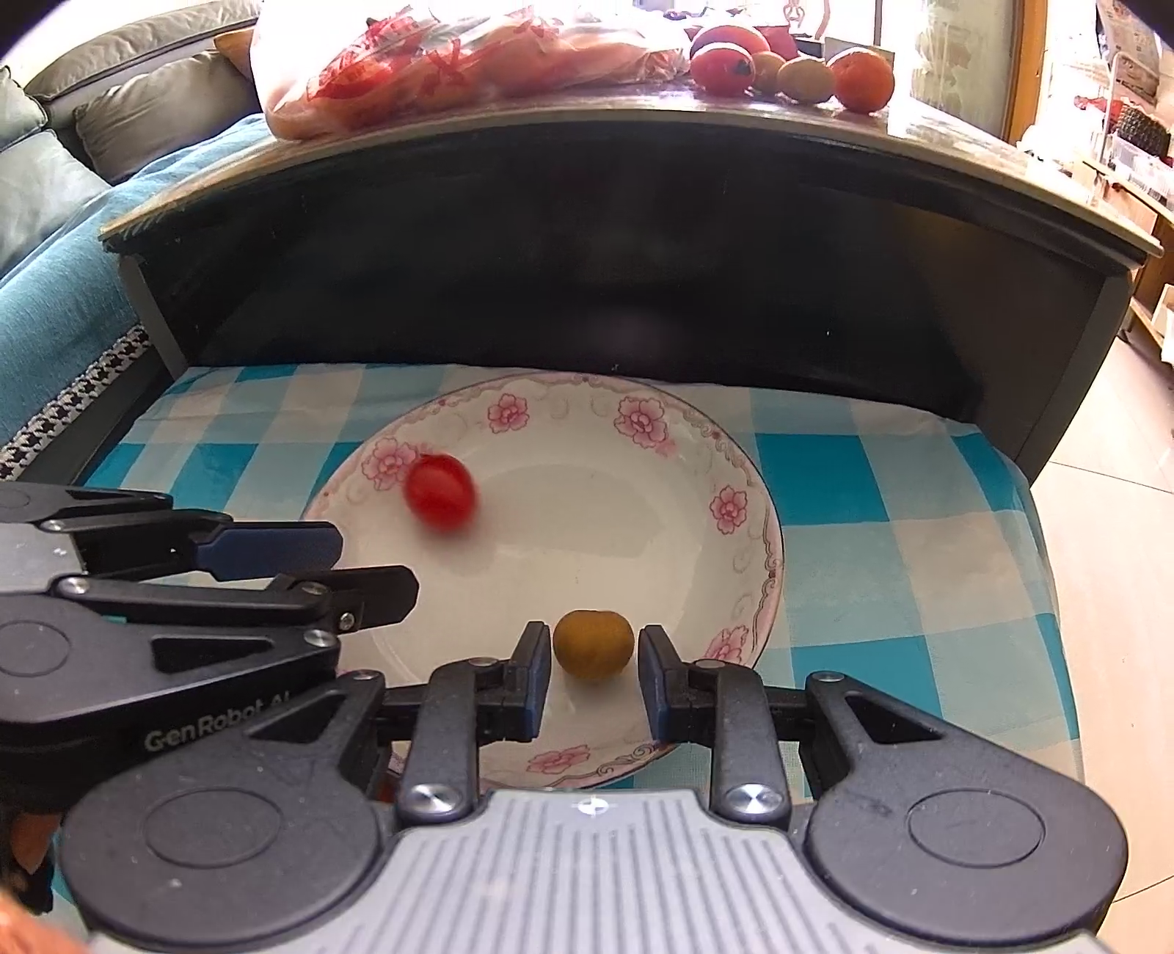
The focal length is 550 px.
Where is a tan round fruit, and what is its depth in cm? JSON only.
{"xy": [593, 641], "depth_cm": 13.9}
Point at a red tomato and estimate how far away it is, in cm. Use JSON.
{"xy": [438, 488], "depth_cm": 20.3}
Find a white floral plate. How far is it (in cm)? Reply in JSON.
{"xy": [617, 498], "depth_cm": 22.3}
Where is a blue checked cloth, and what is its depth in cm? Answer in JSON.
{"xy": [919, 588], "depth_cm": 19.0}
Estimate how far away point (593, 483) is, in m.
0.228
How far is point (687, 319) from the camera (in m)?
0.250
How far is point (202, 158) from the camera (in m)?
0.357
